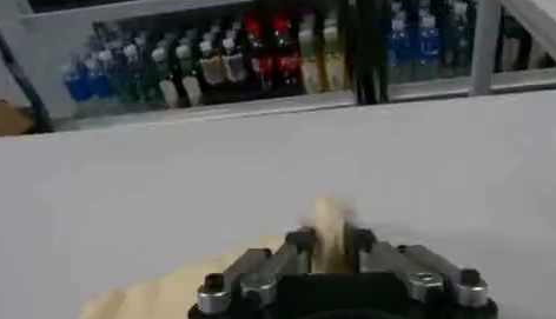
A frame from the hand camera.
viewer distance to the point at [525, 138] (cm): 23.4
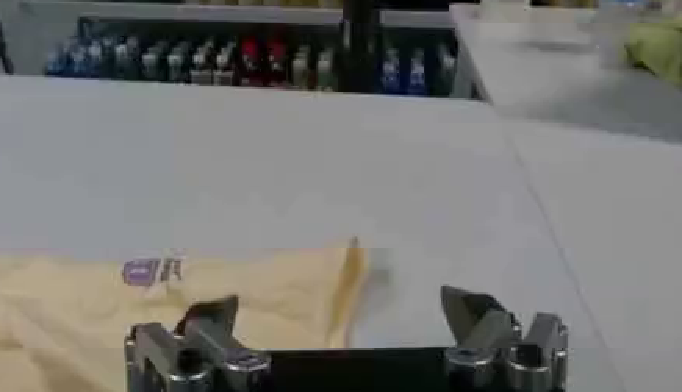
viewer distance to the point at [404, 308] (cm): 36.8
